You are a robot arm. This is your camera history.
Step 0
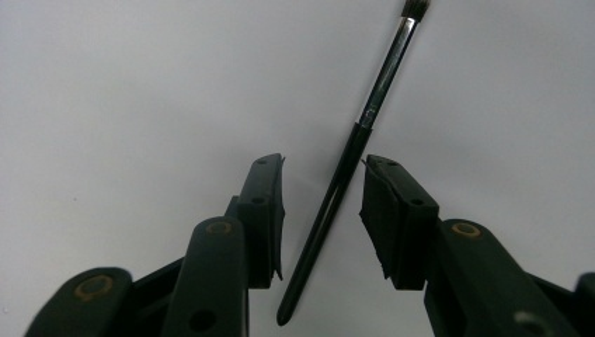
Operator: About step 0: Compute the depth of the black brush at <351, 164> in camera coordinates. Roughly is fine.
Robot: approx. 0.12 m
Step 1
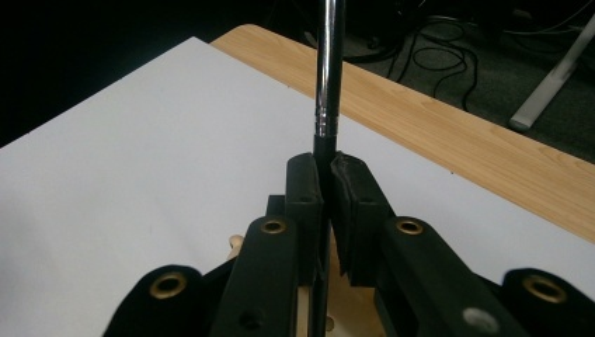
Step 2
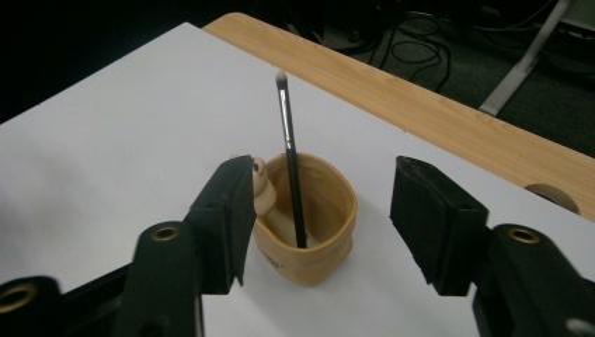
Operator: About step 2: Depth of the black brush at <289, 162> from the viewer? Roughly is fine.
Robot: approx. 0.21 m
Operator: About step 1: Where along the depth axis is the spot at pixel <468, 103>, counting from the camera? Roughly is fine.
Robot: approx. 1.26 m
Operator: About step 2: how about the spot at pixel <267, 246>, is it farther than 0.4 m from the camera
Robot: no
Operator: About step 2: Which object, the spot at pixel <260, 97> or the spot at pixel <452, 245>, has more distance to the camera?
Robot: the spot at pixel <260, 97>
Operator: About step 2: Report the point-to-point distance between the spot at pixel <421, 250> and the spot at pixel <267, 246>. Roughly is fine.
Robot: approx. 0.13 m
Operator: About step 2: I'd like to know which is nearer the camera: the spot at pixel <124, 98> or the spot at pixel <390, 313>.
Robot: the spot at pixel <390, 313>
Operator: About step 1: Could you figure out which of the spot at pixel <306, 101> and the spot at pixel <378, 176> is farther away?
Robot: the spot at pixel <306, 101>
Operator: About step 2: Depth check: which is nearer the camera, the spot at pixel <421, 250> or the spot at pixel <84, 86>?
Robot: the spot at pixel <421, 250>
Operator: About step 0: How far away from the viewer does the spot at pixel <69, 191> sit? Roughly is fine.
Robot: approx. 0.15 m
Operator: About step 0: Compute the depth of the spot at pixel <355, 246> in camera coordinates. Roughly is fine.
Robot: approx. 0.14 m
